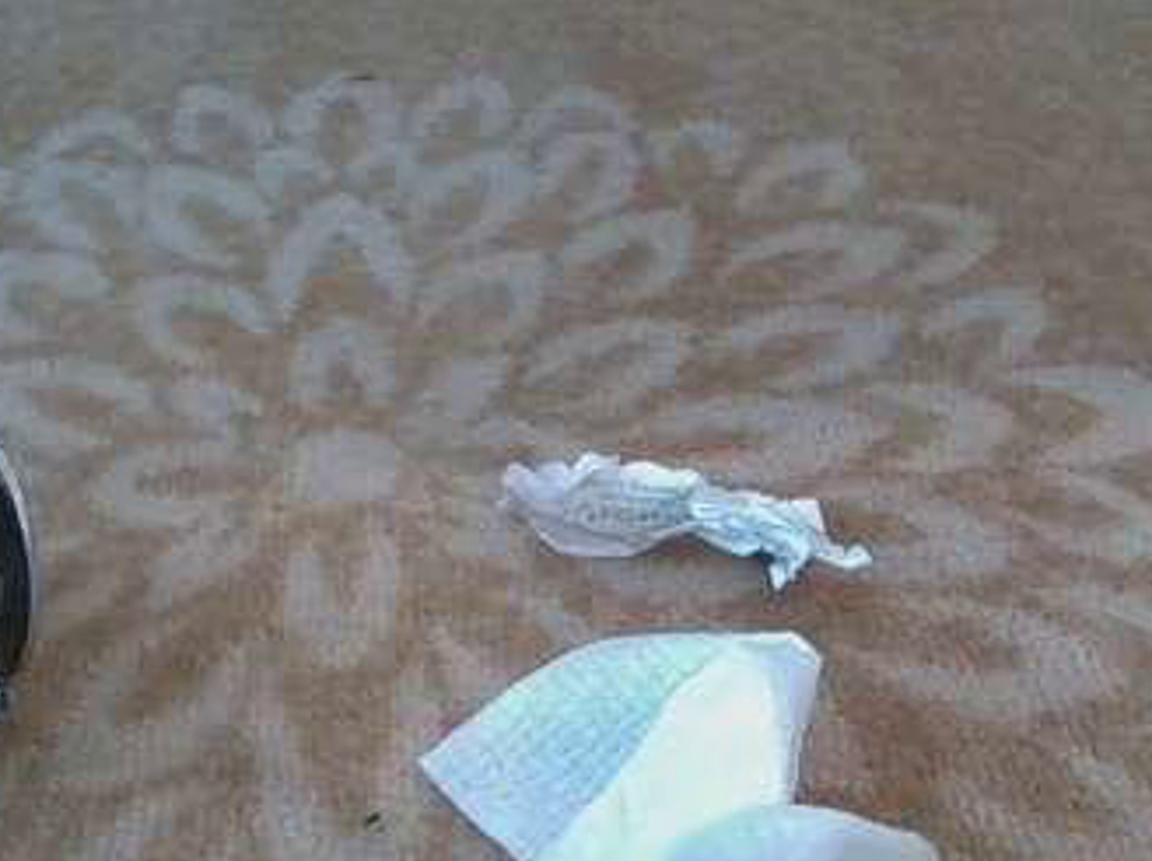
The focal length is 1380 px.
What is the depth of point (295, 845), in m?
0.28
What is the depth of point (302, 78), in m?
0.50
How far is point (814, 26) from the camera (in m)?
0.54
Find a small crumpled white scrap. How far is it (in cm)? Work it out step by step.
Position in the image: (677, 516)
Opposite edges: (506, 490), (865, 550)
Size in the image = √((865 - 506)² + (550 - 490)²) = 364 px
Actual size ≈ 8.9 cm
Distance = focal length × actual size / size in the image = 1380 × 8.9 / 364 = 33.7 cm
